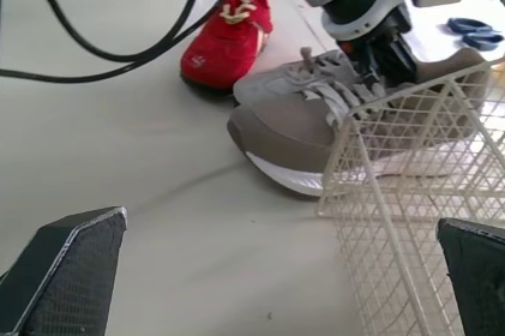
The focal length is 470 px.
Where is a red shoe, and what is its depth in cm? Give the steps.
Location: (220, 58)
Endpoints: (208, 23), (255, 58)
Span in the image = √((255 − 208)² + (58 − 23)²) = 59 px
Real span ≈ 6.2 cm
Depth = focal length × real span ÷ span in the image = 470 × 6.2 ÷ 59 = 49.4 cm
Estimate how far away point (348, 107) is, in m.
0.378
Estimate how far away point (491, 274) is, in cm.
8.0
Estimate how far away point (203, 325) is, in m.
0.304
